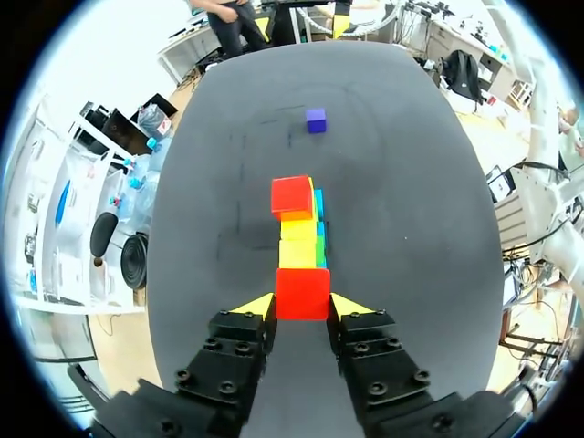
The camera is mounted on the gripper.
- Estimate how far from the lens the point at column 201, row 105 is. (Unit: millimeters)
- 387 mm
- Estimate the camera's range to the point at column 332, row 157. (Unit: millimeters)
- 287 mm
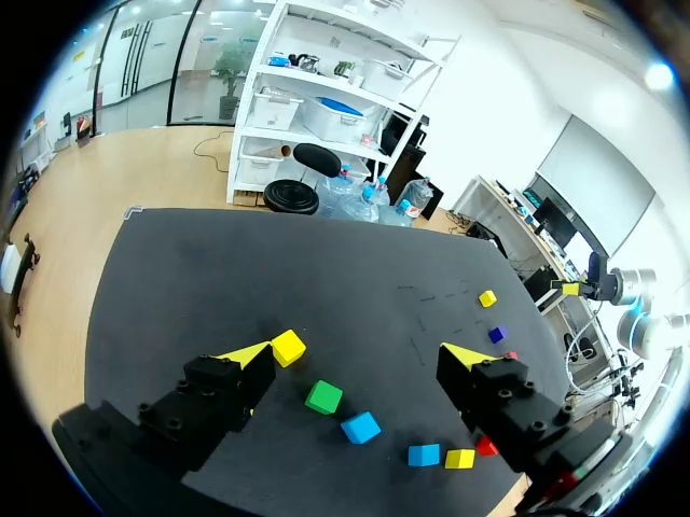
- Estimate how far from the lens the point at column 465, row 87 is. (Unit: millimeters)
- 1595 mm
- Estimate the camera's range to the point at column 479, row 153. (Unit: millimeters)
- 2253 mm
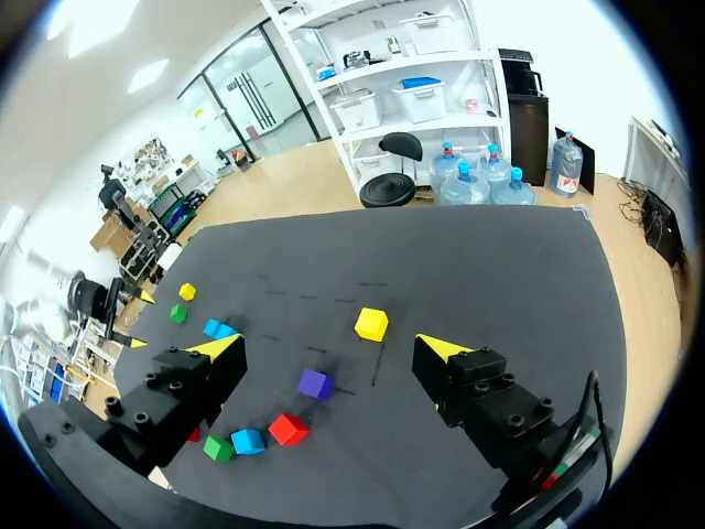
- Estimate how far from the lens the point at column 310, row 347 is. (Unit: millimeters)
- 313 mm
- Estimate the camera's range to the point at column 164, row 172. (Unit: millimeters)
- 3386 mm
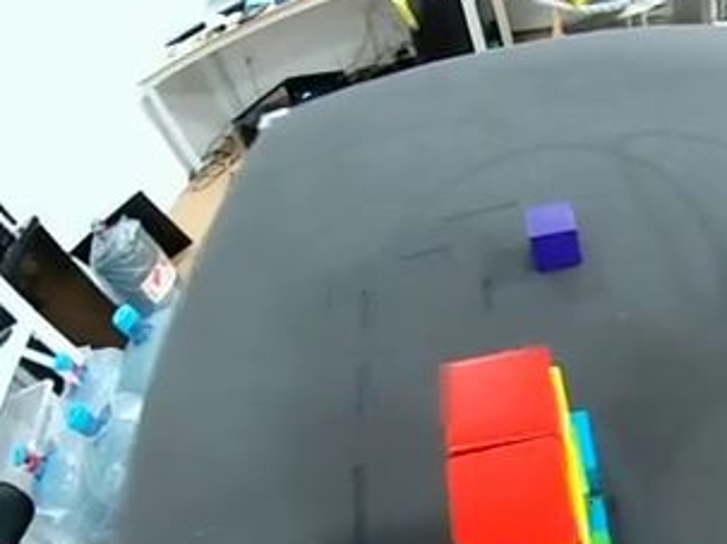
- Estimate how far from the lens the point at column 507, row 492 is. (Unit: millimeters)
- 111 mm
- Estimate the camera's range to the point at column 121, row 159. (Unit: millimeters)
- 2409 mm
